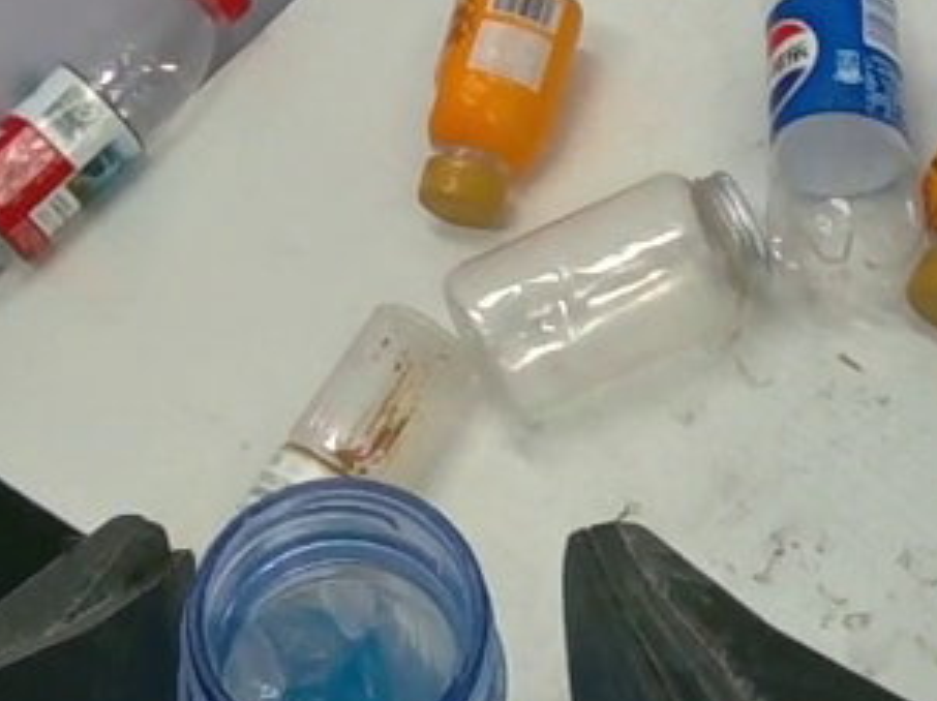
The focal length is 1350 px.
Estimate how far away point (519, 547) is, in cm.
56.9
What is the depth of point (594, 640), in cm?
12.8
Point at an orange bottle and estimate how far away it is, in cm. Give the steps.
Pixel: (513, 32)
Opposite edges: (439, 83), (556, 114)
Apparent size = sqrt((556 - 439)^2 + (114 - 83)^2) = 121 px
Physical size: about 5.7 cm
Depth = focal length * physical size / apparent size = 1350 * 5.7 / 121 = 63.6 cm
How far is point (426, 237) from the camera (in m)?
0.665
